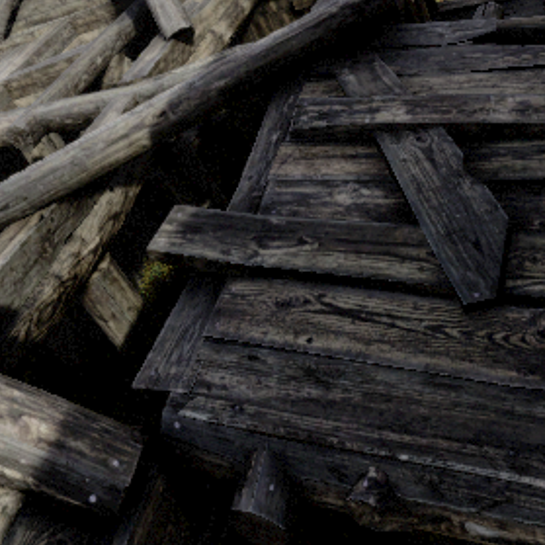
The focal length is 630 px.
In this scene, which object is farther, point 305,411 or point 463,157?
point 463,157

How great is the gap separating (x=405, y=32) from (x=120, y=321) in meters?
4.17

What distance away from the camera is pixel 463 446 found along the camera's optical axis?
3.11 m

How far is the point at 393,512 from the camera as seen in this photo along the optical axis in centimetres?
313

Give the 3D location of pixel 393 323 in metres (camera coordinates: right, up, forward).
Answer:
(0.65, -0.24, 3.59)

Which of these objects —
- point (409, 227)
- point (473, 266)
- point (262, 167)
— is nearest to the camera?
point (473, 266)

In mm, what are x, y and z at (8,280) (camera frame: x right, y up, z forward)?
(-2320, -46, 5419)

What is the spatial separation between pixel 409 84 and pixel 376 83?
0.28 m

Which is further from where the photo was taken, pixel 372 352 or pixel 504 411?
pixel 372 352

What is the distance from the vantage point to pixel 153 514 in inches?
126

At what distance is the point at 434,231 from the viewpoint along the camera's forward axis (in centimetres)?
392

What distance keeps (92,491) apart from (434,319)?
192 centimetres

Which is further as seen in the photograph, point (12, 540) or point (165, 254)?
point (165, 254)

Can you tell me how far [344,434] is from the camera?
3.23m

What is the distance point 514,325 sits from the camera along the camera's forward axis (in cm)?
345

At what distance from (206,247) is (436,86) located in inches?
99.8

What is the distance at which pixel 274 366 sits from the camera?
11.7 feet

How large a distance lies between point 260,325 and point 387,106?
222cm

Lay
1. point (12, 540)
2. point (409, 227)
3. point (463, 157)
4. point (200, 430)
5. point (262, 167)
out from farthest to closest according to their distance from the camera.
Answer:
point (262, 167)
point (463, 157)
point (409, 227)
point (200, 430)
point (12, 540)

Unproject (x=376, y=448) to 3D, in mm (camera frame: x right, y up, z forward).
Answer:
(465, -775, 3163)

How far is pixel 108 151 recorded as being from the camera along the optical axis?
225 inches

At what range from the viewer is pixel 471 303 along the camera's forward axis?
137 inches

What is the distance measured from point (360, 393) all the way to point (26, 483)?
1.67 metres
